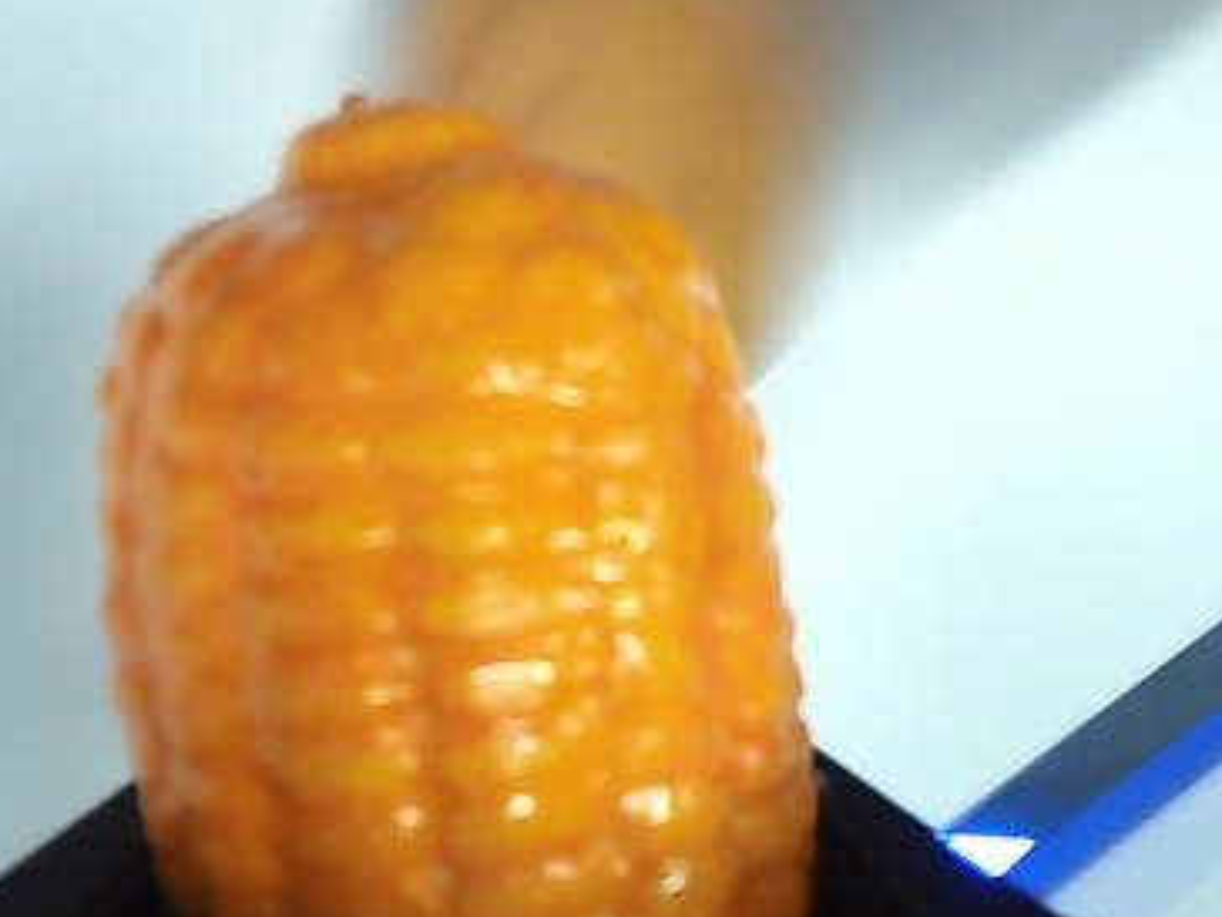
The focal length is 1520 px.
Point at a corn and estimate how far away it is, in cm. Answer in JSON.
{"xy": [454, 710], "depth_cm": 8.9}
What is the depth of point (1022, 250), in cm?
30.9
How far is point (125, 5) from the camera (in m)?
0.271
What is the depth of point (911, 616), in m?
0.301
